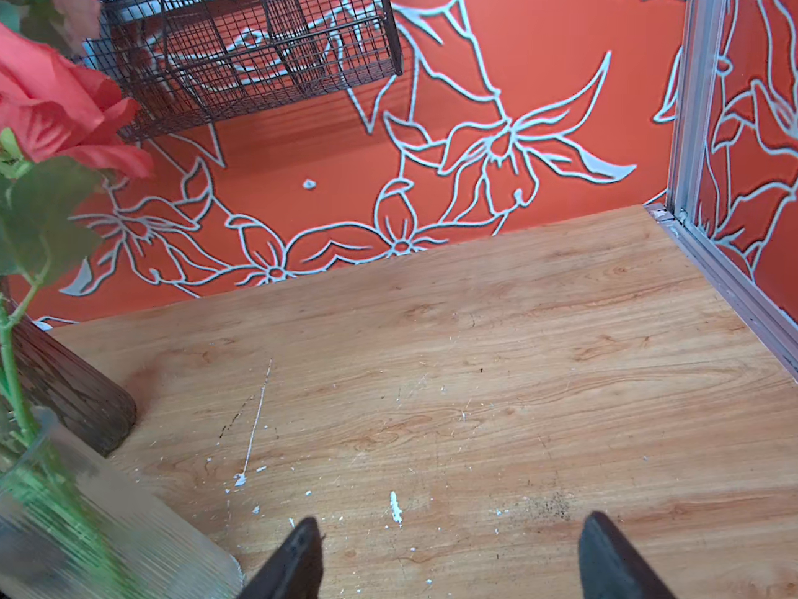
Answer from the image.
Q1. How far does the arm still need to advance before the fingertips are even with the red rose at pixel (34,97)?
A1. Around 6.5in forward.

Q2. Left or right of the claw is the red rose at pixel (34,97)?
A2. Left!

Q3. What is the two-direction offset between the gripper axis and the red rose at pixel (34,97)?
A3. Move the gripper 8.1in left and 3.0in up.

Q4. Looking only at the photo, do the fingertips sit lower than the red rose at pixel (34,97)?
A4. Yes.

